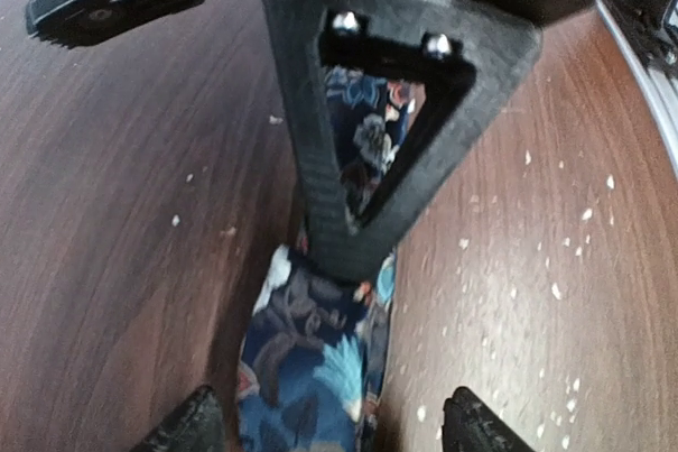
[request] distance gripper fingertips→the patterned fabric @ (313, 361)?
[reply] roughly 0.7 in
